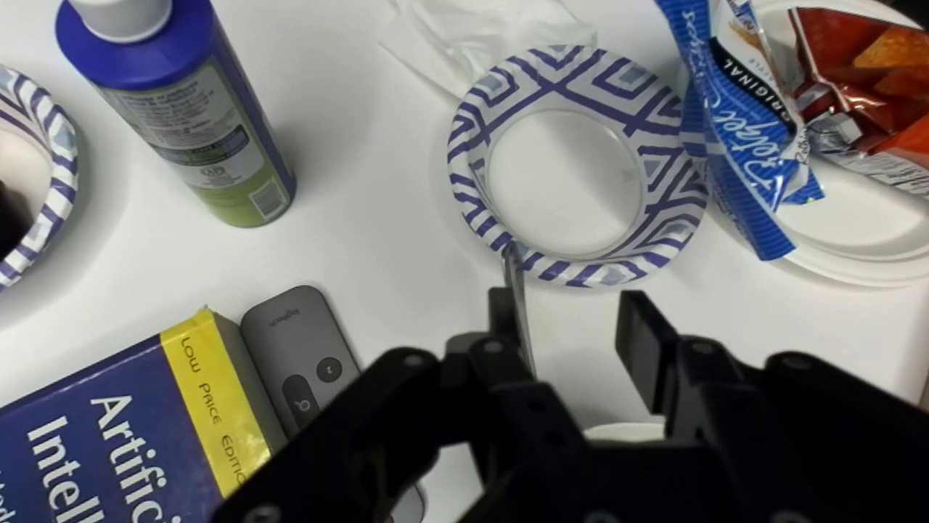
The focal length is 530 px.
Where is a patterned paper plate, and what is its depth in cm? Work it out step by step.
Position in the image: (582, 80)
Edges: (538, 48), (607, 287)
Apparent size = sqrt((607 - 538)^2 + (287 - 48)^2) = 249 px
Real size: about 15.0 cm
Distance = focal length * real size / apparent size = 530 * 15.0 / 249 = 31.9 cm
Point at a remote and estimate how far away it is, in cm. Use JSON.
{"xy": [295, 340], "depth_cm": 28.1}
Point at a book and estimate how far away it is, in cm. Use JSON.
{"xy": [133, 444], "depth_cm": 22.7}
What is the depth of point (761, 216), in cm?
23.9
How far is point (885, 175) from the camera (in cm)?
33.9
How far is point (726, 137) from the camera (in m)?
0.263
